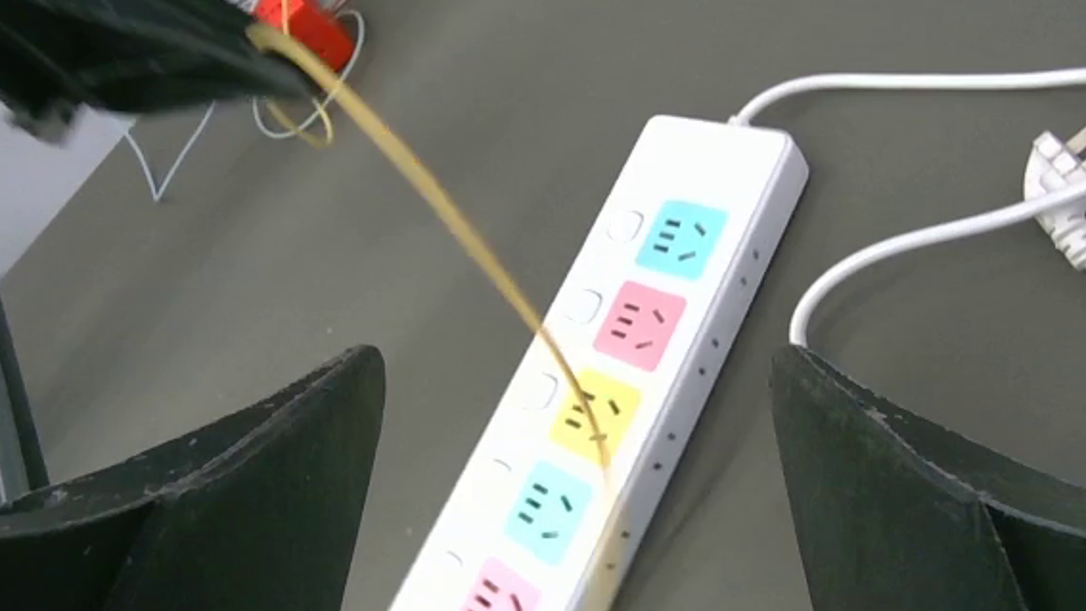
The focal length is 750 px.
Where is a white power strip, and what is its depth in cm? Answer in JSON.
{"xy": [508, 590], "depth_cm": 29.1}
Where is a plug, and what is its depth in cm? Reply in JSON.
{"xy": [1058, 165], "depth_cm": 26.8}
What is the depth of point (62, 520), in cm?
6.8
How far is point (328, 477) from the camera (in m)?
0.116
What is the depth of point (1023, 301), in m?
0.276
